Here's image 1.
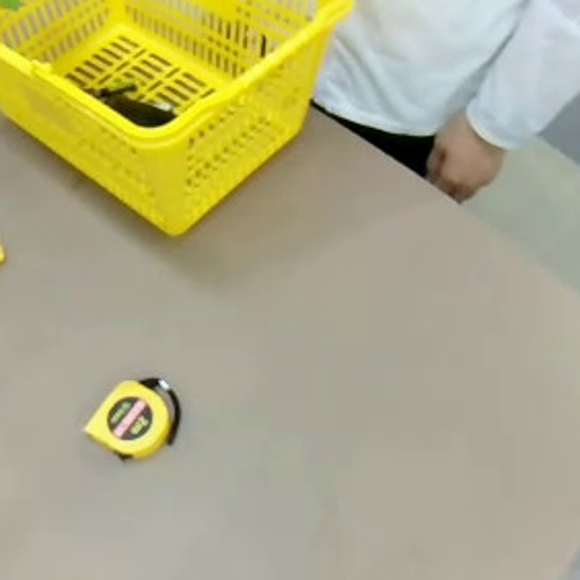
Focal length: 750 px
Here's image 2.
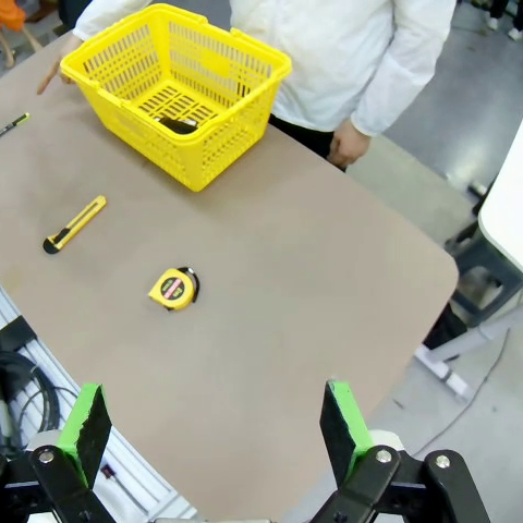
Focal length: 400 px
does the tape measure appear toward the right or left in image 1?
left

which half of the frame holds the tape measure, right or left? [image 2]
left

